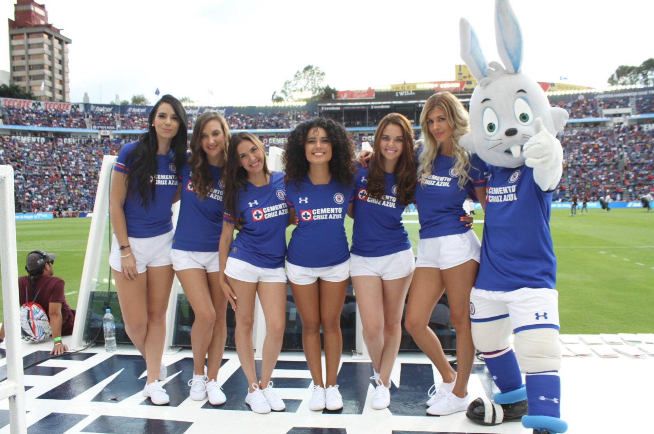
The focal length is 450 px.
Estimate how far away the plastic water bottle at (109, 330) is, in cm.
408.6
